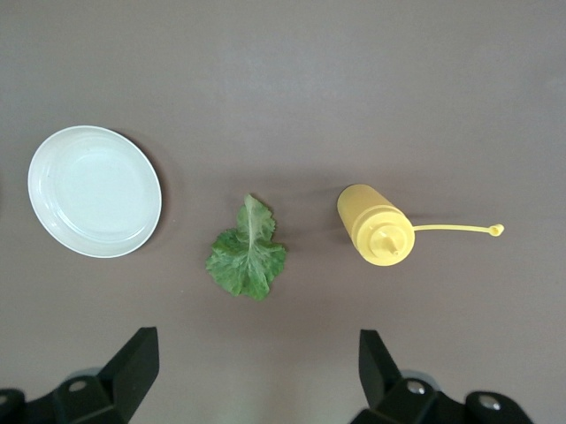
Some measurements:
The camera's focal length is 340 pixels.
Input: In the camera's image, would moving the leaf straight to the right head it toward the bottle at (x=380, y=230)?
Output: Yes.
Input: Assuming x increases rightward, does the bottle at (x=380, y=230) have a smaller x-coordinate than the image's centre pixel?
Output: No.
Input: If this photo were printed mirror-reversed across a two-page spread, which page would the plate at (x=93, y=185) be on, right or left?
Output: Right.
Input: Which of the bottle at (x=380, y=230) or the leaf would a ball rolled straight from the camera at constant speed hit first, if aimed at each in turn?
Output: The bottle.
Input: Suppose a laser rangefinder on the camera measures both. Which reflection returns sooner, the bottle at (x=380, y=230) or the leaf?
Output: The bottle.
